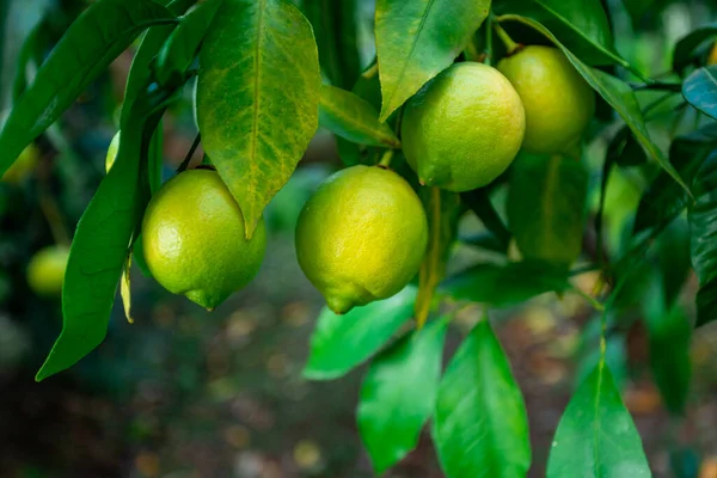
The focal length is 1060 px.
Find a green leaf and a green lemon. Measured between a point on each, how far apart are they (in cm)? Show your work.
Green leaf: pixel (611, 96), depth ≈ 46.5 cm
Green lemon: pixel (361, 237), depth ≈ 46.0 cm
Offset across the image ≈ 12.6 cm
Depth offset = 46.5 - 46.0 = 0.5 cm
Straight-line distance = sqrt(offset across the image^2 + depth offset^2) = sqrt(12.6^2 + 0.5^2) = 12.6 cm
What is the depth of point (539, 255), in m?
0.62
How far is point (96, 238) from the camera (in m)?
0.45
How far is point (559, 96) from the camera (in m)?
0.49
